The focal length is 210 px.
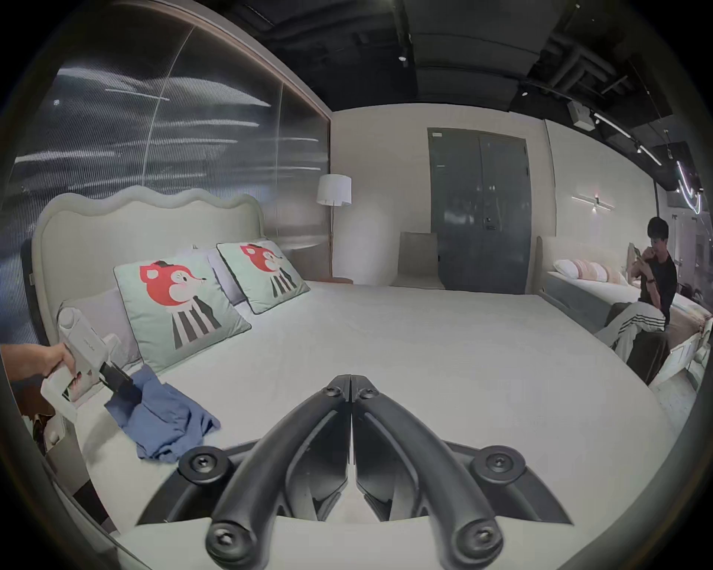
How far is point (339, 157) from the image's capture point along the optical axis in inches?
104.04

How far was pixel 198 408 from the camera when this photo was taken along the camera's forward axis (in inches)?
11.45

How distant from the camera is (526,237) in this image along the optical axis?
2.222m

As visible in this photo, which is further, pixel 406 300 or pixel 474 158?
pixel 474 158

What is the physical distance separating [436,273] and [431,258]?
150 millimetres

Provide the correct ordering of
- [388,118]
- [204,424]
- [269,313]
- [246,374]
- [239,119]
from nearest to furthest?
[204,424]
[246,374]
[269,313]
[239,119]
[388,118]

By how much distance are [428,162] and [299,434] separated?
9.852 feet

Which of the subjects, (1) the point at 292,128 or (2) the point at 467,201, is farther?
(2) the point at 467,201

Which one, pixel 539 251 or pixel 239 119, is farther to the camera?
pixel 539 251

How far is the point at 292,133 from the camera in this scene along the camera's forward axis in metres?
1.809

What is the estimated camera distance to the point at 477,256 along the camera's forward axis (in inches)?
98.09

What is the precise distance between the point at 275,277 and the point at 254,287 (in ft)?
0.437

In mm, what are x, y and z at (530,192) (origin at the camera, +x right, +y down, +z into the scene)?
(2372, -1276, 2037)

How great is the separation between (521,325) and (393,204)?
2304 mm

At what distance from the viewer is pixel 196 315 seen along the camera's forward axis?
1.793ft

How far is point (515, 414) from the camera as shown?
0.296 metres

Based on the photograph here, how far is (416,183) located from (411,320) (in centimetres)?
230.7

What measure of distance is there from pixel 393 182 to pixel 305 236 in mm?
1354

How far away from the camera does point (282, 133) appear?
165.0cm

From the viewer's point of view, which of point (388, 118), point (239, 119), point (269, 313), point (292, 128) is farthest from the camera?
point (388, 118)

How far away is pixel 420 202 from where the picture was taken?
252.4cm

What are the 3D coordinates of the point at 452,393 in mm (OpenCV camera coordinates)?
(211, 238, 396)

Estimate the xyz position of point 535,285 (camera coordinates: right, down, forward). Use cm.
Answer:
(245.8, -1.4, 221.7)
